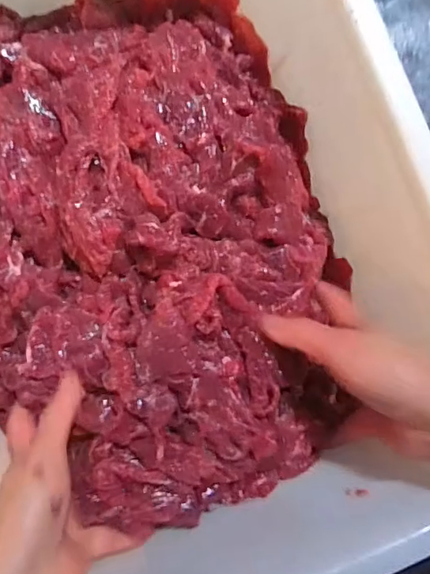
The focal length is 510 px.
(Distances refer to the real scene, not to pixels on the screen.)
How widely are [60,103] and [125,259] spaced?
0.12 meters

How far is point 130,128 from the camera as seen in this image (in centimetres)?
35.0

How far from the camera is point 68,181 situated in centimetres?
33.7

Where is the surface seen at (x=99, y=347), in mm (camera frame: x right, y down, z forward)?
(-81, 41, 347)

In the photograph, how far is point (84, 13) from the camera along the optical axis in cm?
36.9

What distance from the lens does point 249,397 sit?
37.3 cm

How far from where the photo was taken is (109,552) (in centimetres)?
33.6

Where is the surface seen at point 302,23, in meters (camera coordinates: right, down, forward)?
(0.057, -0.181, 0.356)

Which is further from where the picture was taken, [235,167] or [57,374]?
[235,167]

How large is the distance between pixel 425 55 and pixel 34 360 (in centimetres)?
41.6

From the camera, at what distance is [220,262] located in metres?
0.37

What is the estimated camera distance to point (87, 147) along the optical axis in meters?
0.34

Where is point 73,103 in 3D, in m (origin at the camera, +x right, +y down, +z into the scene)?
(-0.102, -0.130, 0.350)

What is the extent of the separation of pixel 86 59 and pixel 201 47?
3.65 inches

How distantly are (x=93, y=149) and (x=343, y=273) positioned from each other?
217 mm

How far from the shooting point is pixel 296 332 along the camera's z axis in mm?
348

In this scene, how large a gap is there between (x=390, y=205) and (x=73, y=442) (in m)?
0.27

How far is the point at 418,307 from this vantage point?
1.198ft

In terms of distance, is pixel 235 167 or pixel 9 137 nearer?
pixel 9 137

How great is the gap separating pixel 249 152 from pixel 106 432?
0.714 ft
